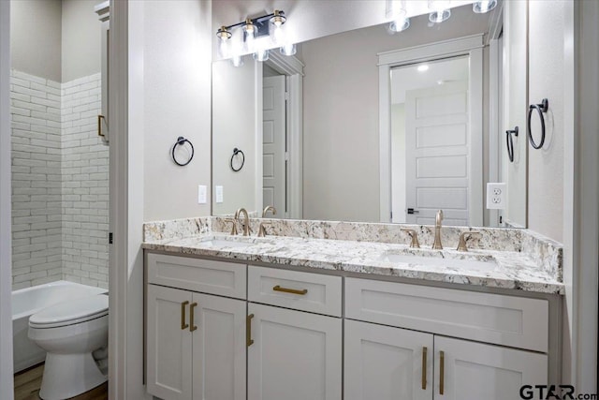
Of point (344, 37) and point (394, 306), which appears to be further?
point (344, 37)

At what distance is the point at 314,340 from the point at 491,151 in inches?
46.2

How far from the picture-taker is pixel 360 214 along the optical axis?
1.77 meters

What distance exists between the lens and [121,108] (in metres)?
1.58

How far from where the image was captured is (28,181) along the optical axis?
103 inches

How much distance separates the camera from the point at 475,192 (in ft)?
5.02

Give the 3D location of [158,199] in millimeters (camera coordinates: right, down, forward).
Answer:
(-767, -5, 1763)

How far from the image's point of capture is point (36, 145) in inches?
104

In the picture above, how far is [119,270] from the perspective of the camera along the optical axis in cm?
160

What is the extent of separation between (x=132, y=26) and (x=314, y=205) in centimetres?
131

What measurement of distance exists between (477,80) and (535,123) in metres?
0.44

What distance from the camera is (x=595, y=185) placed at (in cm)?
82

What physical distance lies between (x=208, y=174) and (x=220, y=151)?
177mm

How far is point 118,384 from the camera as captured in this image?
5.27 feet

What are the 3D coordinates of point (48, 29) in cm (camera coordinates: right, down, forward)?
(-212, -143, 272)

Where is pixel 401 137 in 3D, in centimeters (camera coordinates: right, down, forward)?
(53, -32, 167)

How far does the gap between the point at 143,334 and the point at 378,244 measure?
1.30 m

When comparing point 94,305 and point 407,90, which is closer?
point 407,90

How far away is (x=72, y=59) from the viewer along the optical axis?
2.76m

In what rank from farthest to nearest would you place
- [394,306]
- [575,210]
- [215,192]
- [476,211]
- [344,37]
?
[215,192] → [344,37] → [476,211] → [394,306] → [575,210]

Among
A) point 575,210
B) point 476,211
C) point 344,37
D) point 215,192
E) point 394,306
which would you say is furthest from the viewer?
point 215,192

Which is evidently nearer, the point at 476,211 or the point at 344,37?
the point at 476,211

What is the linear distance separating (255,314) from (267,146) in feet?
3.59
